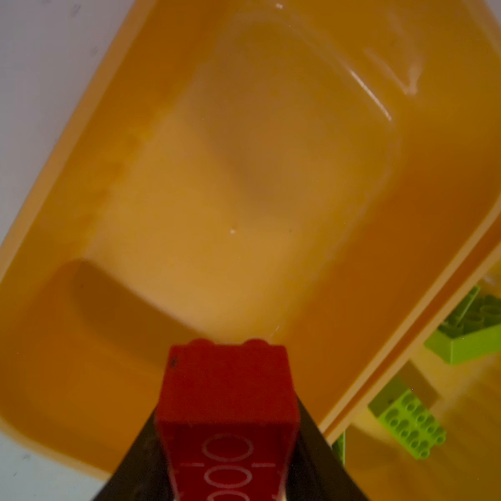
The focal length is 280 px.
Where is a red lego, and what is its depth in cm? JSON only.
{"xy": [228, 411], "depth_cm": 6.2}
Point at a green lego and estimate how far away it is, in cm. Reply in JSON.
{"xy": [398, 409], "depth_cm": 20.5}
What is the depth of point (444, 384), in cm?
23.2
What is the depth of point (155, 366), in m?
0.187
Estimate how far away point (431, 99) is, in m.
0.144
